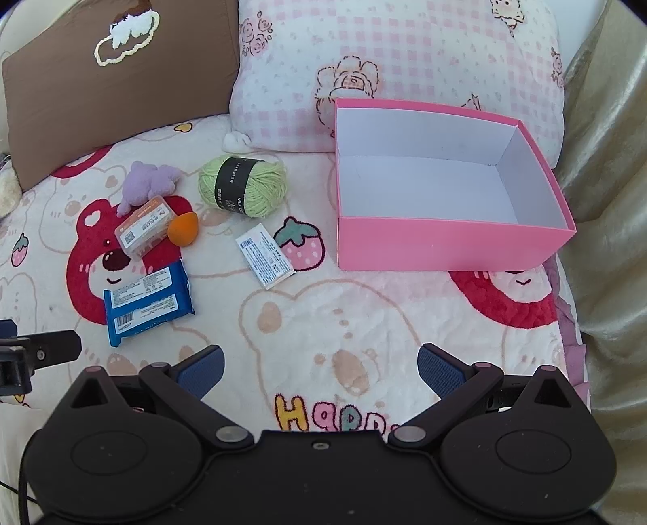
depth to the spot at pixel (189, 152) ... 445 mm.
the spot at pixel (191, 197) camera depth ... 412 mm.
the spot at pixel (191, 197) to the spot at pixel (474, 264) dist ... 406 mm.
